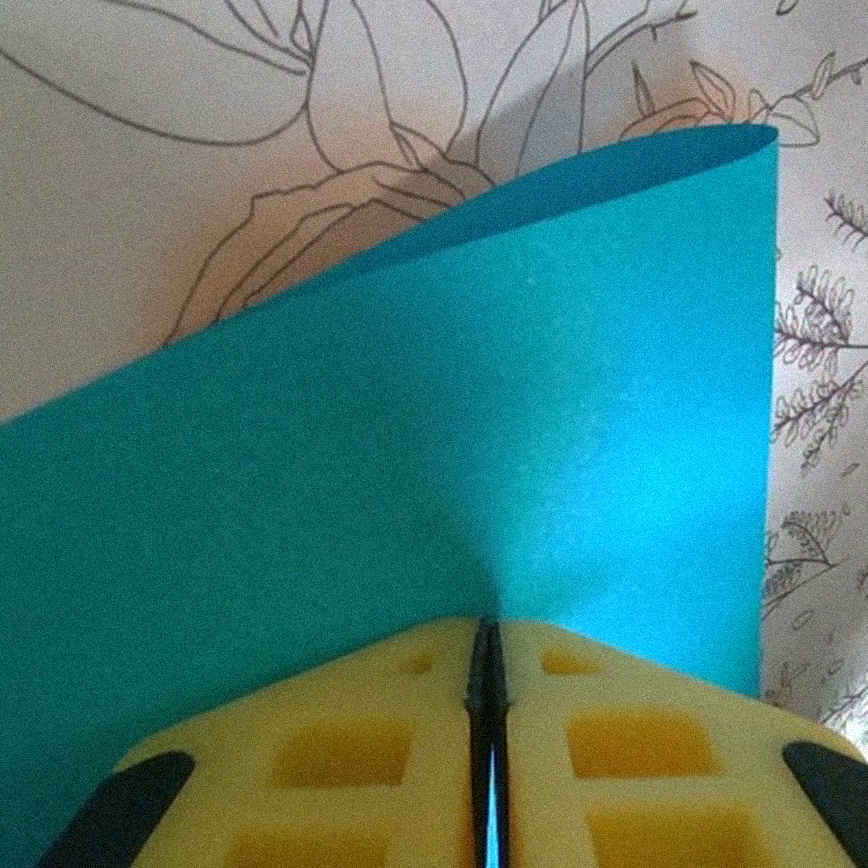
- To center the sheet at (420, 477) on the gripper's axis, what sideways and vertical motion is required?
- Jog 0.6 cm to the left and 2.7 cm up.
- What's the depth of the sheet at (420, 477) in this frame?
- Somewhere near 7.8 cm.
